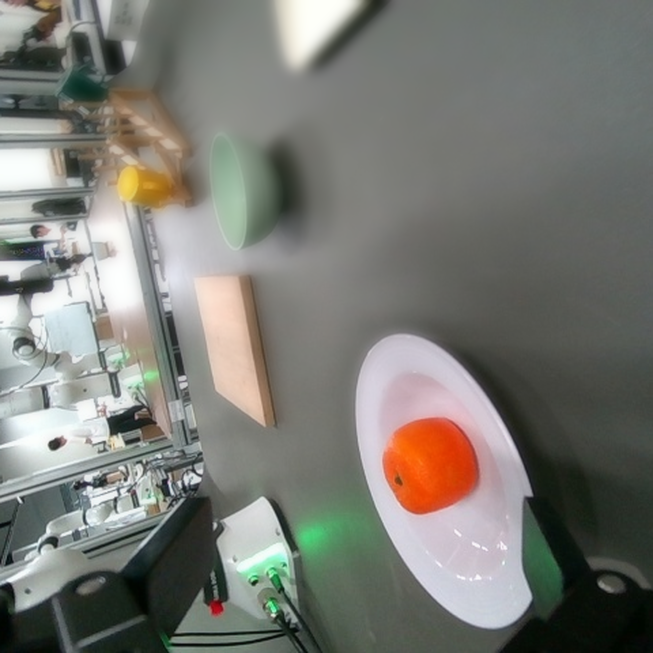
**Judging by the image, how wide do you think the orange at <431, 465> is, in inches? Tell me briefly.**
The orange at <431, 465> is approximately 2.5 inches in width.

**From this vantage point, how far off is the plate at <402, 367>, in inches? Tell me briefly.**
The plate at <402, 367> is at a depth of 16.0 inches.

